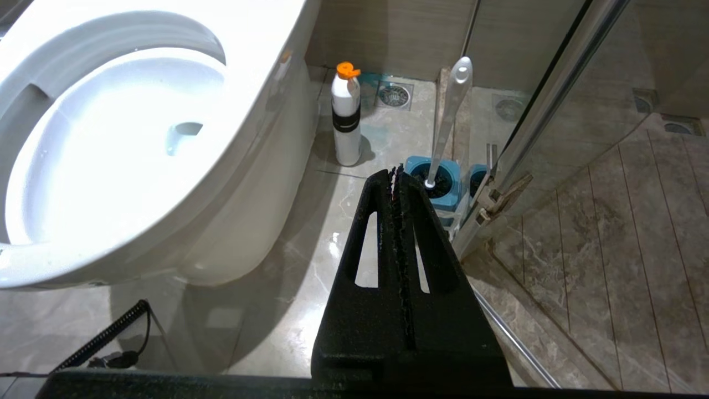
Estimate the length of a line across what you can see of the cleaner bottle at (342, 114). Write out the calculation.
Physical size ≈ 5.6 cm
Endpoints: (332, 114), (360, 114)
Size in the image = 360 − 332 = 28 px
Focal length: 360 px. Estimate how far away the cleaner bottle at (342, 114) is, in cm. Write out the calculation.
Distance = focal length × physical size ÷ size in the image = 360 × 5.6 ÷ 28 = 72.0 cm
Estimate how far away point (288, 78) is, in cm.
51.8
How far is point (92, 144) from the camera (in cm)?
55.2
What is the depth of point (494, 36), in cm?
82.2
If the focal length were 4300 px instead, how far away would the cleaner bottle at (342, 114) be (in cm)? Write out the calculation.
Distance = focal length × physical size ÷ size in the image = 4300 × 5.6 ÷ 28 = 860.0 cm
